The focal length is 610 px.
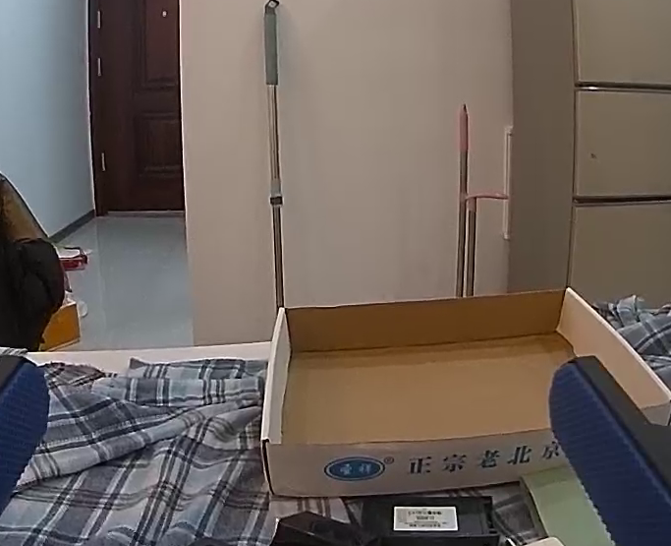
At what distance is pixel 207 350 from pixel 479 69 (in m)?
1.39

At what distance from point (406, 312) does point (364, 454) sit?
0.624 feet

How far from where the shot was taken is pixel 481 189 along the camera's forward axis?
5.654ft

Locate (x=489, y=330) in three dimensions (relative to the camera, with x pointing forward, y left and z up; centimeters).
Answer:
(49.3, -12.8, -4.9)

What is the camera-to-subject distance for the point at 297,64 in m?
1.61

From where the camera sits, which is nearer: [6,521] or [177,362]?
[6,521]

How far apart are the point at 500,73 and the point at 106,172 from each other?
3.42 meters

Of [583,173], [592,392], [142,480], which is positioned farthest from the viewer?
[583,173]

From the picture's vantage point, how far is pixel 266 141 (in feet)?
5.45

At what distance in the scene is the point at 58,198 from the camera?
143.27 inches

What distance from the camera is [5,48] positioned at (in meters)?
2.74

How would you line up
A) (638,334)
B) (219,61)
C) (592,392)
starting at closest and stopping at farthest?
(592,392) < (638,334) < (219,61)

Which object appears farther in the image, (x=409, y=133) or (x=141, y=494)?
(x=409, y=133)

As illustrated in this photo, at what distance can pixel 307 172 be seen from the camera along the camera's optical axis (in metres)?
1.69

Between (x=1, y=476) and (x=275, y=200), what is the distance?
161.5 cm

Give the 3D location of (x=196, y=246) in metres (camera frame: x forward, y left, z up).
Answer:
(1.740, 0.405, 0.074)

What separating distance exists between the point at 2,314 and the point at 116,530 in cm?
122.5

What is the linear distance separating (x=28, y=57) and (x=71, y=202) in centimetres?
109.4

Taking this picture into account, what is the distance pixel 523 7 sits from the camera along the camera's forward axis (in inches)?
57.41

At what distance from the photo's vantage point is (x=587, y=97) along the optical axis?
1.19 metres

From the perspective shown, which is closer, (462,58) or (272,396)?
(272,396)

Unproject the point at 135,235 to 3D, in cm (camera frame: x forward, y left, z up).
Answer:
(381.6, 131.3, 22.6)

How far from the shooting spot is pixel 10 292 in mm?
1315
